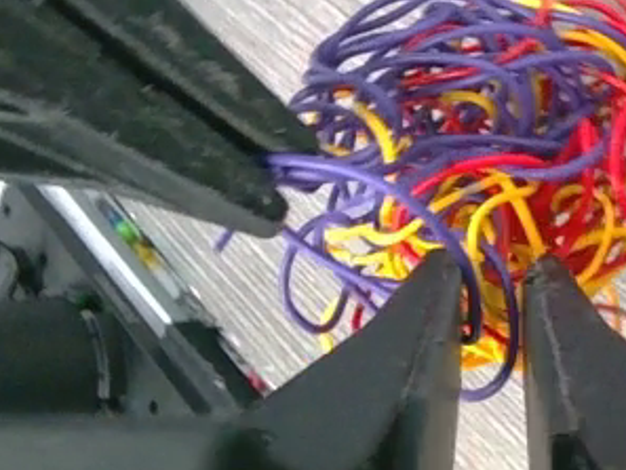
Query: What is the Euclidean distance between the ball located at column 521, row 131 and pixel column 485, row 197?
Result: The distance separating the ball located at column 521, row 131 and pixel column 485, row 197 is roughly 1.4cm.
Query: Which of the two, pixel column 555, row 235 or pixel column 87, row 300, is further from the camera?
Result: Comparing pixel column 87, row 300 and pixel column 555, row 235, the more distant object is pixel column 87, row 300.
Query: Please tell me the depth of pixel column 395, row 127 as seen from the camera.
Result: Relative to the camera, pixel column 395, row 127 sits at a depth of 15.3cm.
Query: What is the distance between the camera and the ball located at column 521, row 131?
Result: The ball located at column 521, row 131 has a depth from the camera of 15.2cm.
